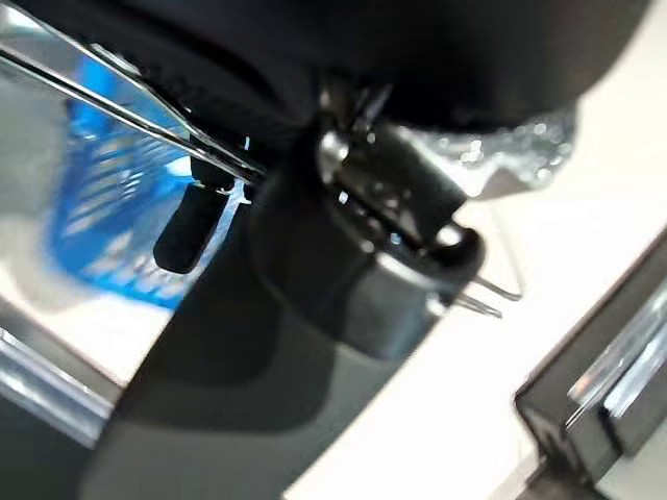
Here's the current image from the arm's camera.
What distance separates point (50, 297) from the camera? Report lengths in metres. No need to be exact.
0.44
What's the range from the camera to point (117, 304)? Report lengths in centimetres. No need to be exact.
47
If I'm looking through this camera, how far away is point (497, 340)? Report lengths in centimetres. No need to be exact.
79
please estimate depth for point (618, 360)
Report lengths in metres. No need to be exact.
0.76
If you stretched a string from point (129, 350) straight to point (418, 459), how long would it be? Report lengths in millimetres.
704
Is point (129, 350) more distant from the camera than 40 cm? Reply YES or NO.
YES
